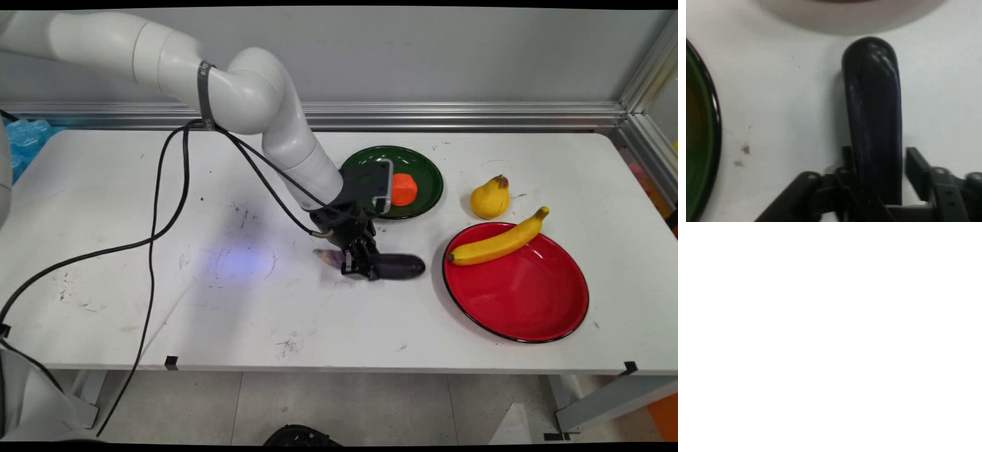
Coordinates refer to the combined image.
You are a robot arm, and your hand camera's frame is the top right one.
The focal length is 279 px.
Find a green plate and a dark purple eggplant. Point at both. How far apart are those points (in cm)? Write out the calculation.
Green plate: pixel (700, 139), depth ≈ 21.4 cm
Dark purple eggplant: pixel (873, 116), depth ≈ 18.1 cm
Offset across the image ≈ 12.8 cm
Depth offset = 21.4 - 18.1 = 3.3 cm
Straight-line distance = sqrt(offset across the image^2 + depth offset^2) = sqrt(12.8^2 + 3.3^2) = 13.2 cm
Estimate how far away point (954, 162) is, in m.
0.219
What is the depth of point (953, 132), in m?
0.222
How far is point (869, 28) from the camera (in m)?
0.236
